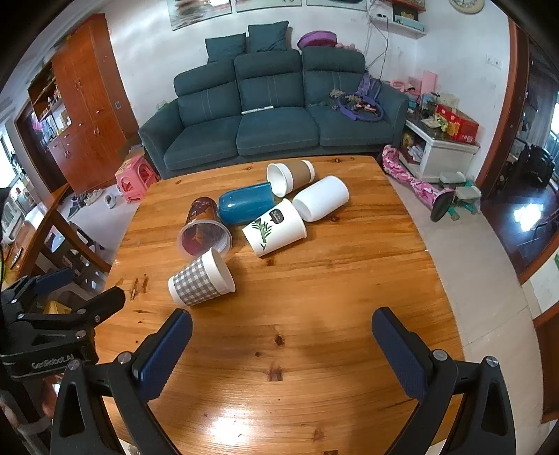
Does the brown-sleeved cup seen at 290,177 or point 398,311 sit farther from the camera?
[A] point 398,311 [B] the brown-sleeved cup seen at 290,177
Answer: B
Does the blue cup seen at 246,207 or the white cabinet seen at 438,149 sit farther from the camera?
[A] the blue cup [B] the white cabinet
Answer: B
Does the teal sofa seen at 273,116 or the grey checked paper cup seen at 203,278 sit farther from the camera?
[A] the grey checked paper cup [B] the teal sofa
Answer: B
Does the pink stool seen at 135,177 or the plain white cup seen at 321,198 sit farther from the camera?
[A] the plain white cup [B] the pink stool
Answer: B
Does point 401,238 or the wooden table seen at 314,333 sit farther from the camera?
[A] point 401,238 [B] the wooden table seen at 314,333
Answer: A
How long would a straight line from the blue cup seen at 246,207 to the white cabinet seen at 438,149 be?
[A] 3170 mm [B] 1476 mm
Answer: B
